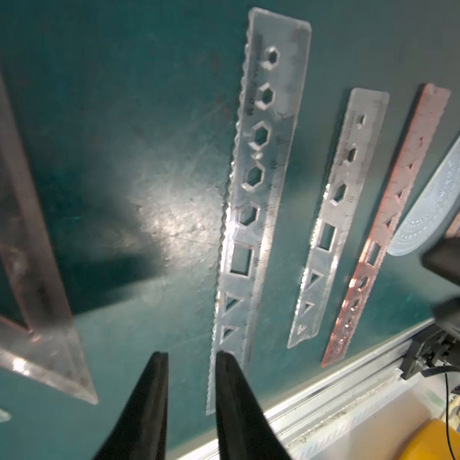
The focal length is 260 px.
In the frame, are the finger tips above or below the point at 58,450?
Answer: Above.
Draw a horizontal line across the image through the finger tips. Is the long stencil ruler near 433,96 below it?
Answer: No.
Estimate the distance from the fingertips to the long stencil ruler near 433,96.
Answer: 20.1 cm.
